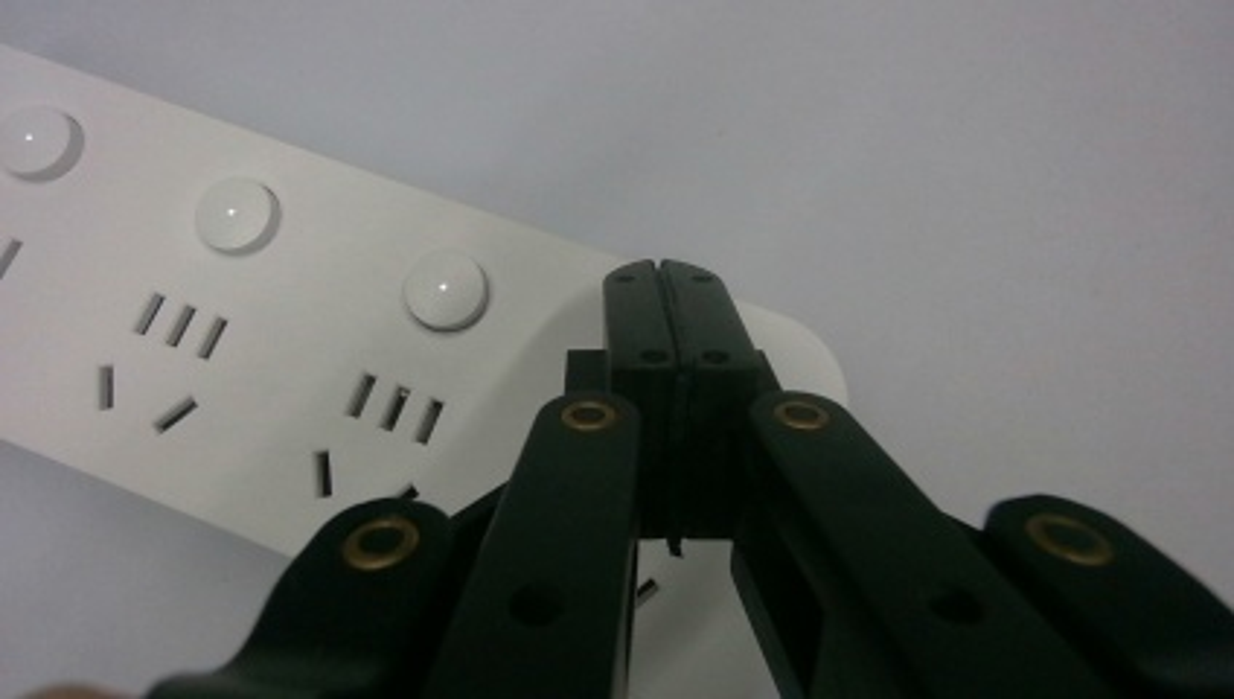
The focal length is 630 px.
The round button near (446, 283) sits 11 cm from the camera.
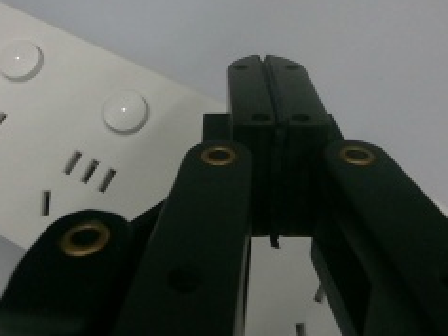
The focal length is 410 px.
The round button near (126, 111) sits 14 cm from the camera.
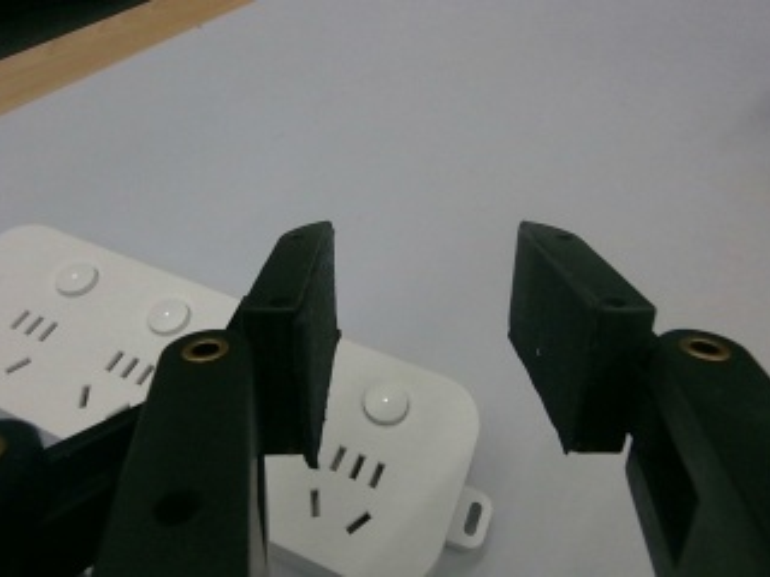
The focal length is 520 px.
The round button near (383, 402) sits 17 cm from the camera.
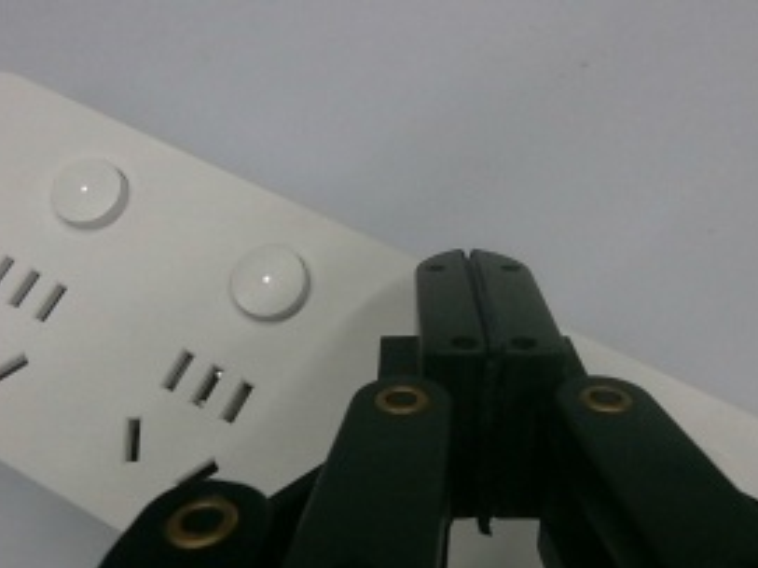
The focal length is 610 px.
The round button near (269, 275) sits 12 cm from the camera.
